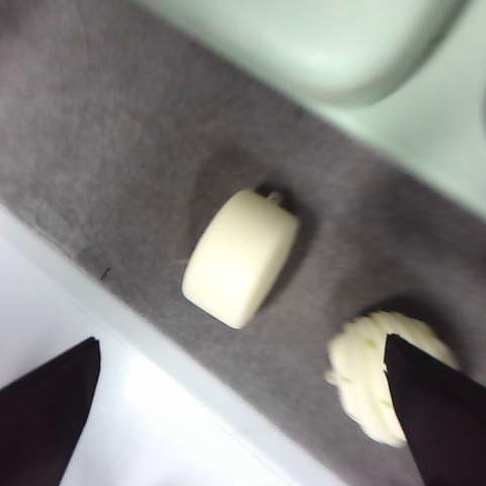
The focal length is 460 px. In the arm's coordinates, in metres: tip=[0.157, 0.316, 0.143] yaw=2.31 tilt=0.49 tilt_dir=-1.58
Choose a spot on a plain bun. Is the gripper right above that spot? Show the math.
Plain bun: at (240, 257)
Where the gripper would land: (325, 292)
Gap right in the image ≈ -0.030 m
Gap up in the image ≈ 0.019 m
Image right, in the arm's axes = (cos(yaw), sin(yaw)) = (cos(2.31), sin(2.31)) = (-0.674, 0.739)
Image up, in the arm's axes = (-sin(yaw), cos(yaw)) = (-0.739, -0.674)
Move = gap right × image right + gap up × image up = -0.030 × (-0.674, 0.739) + 0.019 × (-0.739, -0.674) = (0.006, -0.035) m
Target = tip + move = (0.157, 0.316) + (0.006, -0.035) = (0.163, 0.281) m
Length of the move = √(0.006² + (-0.035)²) = 0.036 m
Lined up (within 0.02 m)? 0.036 ≥ 0.02, so no
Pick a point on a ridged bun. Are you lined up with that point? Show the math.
Ridged bun: at (371, 376)
Where the gripper would land: (325, 292)
Gap right in the image ≈ 0.025 m
Gap up in the image ≈ -0.031 m
Image right, in the arm's axes = (cos(yaw), sin(yaw)) = (cos(2.31), sin(2.31)) = (-0.674, 0.739)
Image up, in the arm's axes = (-sin(yaw), cos(yaw)) = (-0.739, -0.674)
Move = gap right × image right + gap up × image up = 0.025 × (-0.674, 0.739) + (-0.031) × (-0.739, -0.674) = (0.006, 0.039) m
Target = tip + move = (0.157, 0.316) + (0.006, 0.039) = (0.163, 0.355) m
Length of the move = √(0.006² + 0.039²) = 0.039 m
Lined up (within 0.02 m)? 0.039 ≥ 0.02, so no
